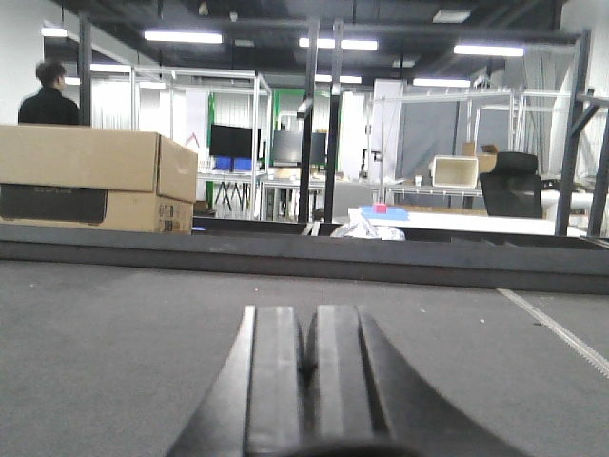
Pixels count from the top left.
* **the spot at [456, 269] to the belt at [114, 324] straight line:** 639 millimeters
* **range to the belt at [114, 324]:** 677 millimeters
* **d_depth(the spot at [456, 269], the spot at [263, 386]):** 867 millimeters
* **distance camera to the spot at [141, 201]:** 1007 millimeters
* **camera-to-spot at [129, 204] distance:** 1009 millimeters
